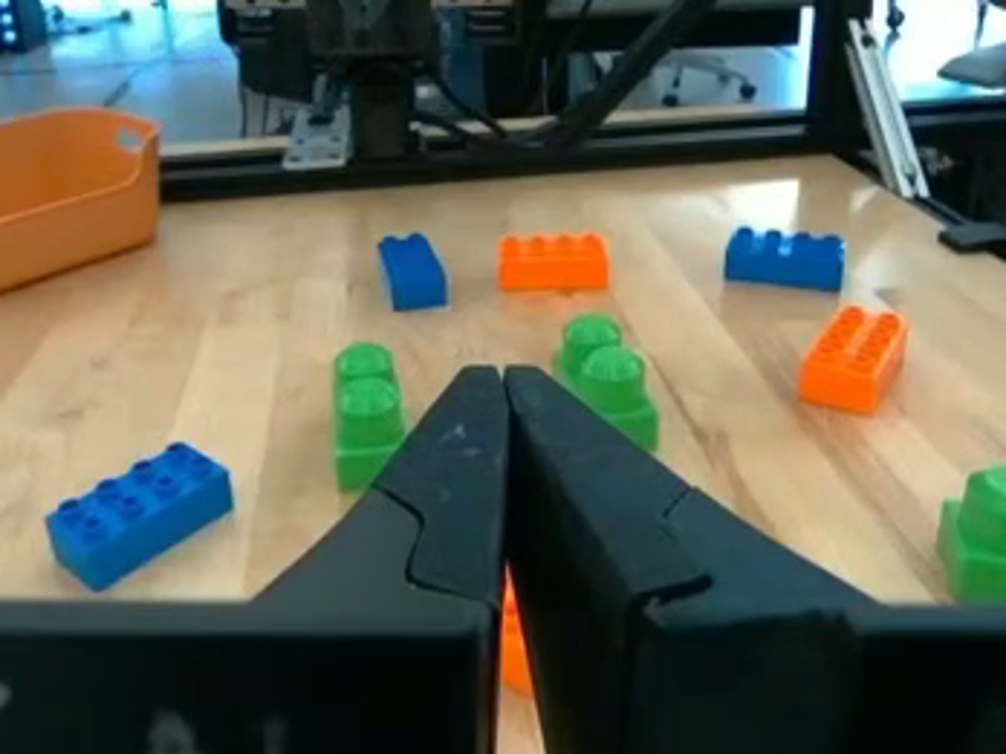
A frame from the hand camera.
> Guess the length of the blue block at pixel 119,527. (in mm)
Roughly 66 millimeters at its longest.
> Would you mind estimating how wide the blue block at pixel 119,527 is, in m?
Probably around 0.033 meters.
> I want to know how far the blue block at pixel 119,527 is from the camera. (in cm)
It's 34.1 centimeters away.
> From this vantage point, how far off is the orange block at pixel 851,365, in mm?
It's roughly 409 millimeters from the lens.
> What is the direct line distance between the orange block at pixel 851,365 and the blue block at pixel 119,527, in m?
It comes to 0.311 meters.
